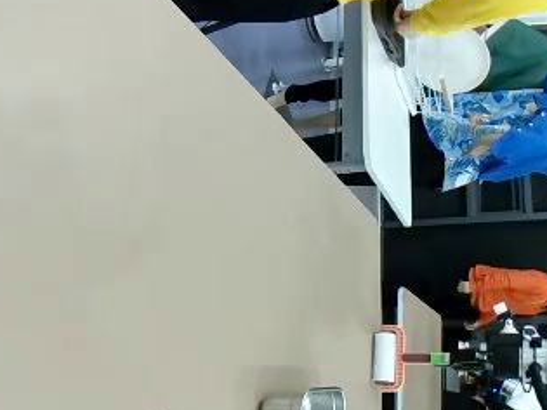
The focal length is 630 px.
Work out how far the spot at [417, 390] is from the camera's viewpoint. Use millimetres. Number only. 2452
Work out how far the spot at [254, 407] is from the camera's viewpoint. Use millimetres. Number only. 673
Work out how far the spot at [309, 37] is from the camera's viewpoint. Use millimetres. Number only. 3256
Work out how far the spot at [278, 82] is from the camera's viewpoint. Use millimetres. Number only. 2844
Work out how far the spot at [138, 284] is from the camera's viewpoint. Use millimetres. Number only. 487
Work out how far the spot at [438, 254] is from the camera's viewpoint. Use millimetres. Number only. 3665
